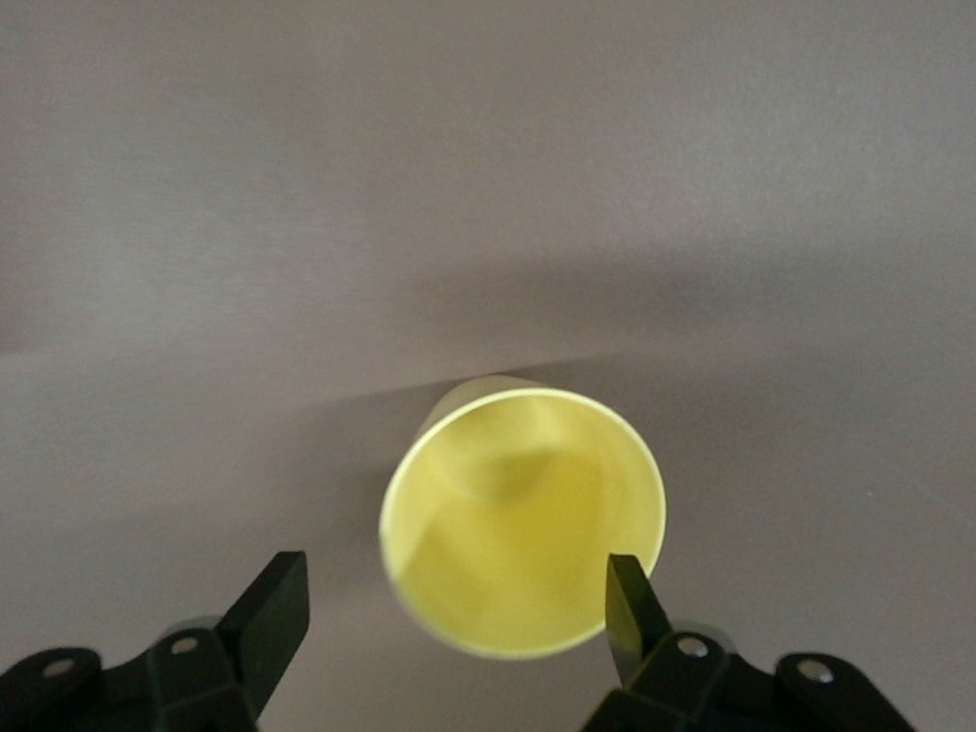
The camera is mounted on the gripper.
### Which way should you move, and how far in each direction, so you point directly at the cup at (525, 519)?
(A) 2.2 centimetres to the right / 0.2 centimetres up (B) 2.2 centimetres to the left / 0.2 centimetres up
A

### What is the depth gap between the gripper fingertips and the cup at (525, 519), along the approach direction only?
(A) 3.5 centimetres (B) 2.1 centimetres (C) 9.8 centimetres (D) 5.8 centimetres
D

